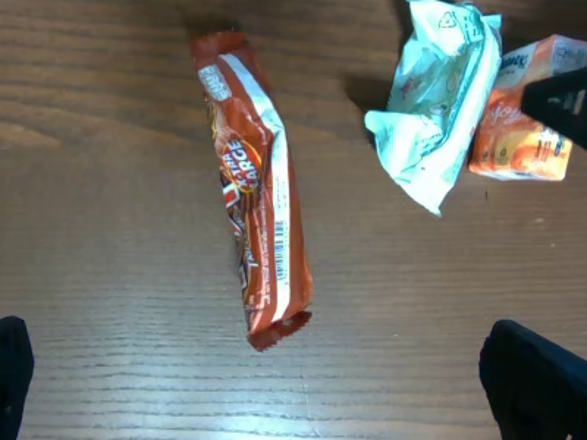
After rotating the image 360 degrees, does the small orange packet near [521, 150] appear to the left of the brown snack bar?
no
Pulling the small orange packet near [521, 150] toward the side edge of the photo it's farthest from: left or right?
left
